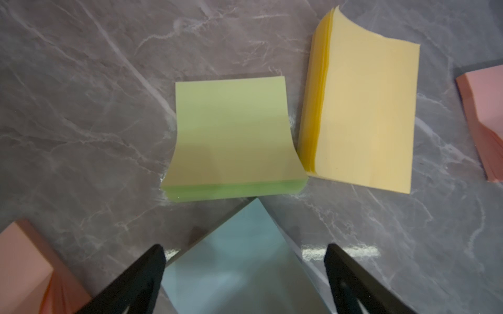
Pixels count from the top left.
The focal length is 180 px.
With the curled yellow page located at [362, 139] as the reference, the blue page located at [240, 273] lies to the left in the picture.
Carrying the curled yellow page located at [362, 139] to the green page located at [238, 130] means a horizontal move to the left in the frame.
Toward the blue page located at [240, 273], the green page located at [238, 130] must move in the image in this vertical direction: down.
In this shot, the vertical image direction of the blue page located at [240, 273] with respect to the curled yellow page located at [362, 139] is down.
